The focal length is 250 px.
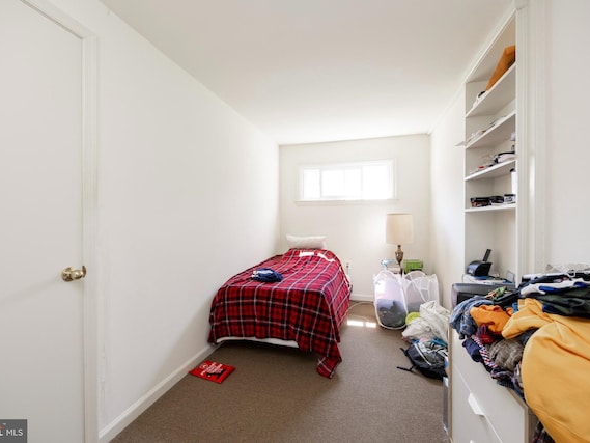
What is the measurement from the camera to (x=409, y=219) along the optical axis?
3.36m

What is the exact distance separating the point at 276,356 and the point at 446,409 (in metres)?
1.33

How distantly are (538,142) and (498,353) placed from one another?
3.54ft

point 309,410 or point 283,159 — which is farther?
point 283,159

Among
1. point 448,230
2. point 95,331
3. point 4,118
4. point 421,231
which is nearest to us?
point 4,118

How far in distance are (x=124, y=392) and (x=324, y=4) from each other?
255 centimetres

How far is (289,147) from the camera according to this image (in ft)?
14.1

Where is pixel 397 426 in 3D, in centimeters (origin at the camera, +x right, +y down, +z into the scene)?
(61, 123, 153)

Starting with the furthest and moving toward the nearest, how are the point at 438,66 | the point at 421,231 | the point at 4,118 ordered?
the point at 421,231 → the point at 438,66 → the point at 4,118

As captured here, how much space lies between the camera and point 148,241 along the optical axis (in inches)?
66.5

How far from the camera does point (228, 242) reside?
107 inches

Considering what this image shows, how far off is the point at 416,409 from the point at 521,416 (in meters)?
1.16

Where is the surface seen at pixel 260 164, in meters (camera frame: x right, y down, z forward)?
(-0.50, -0.82, 3.60)

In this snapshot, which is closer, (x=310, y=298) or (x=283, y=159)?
(x=310, y=298)

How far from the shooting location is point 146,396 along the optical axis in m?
1.64

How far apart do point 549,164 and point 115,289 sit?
238 centimetres

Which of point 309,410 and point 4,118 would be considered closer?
point 4,118

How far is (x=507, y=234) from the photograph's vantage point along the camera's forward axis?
199 centimetres

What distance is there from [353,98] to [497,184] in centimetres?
149

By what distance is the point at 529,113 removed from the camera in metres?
1.34

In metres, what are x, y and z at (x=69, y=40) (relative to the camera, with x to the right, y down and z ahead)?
(-1.13, -0.91, 1.23)

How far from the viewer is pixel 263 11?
1454 mm

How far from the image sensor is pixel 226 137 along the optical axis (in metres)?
2.69
